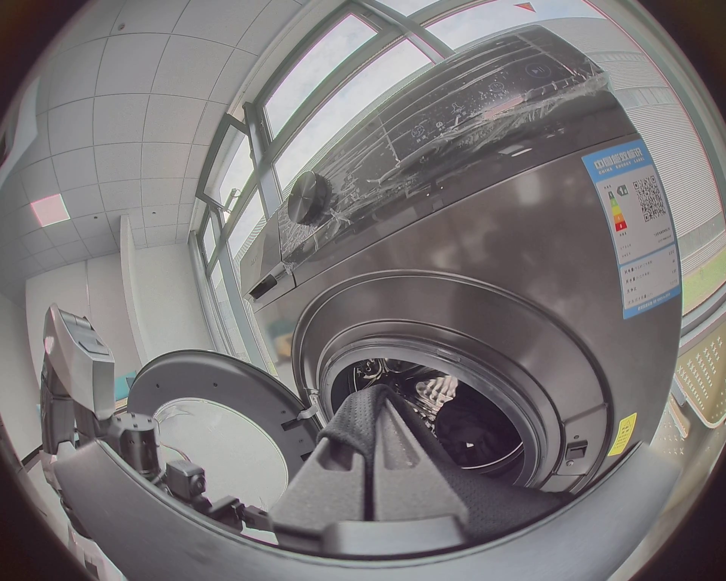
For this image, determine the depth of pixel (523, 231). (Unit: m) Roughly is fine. Looks like 0.1 metres.
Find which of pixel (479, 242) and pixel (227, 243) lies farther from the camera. It's pixel (227, 243).
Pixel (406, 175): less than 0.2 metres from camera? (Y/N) Y.
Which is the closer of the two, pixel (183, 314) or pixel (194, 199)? Pixel (194, 199), I think.
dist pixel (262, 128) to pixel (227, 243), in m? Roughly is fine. I get 1.6 metres.
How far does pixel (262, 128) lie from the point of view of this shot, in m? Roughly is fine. Around 1.4 metres.
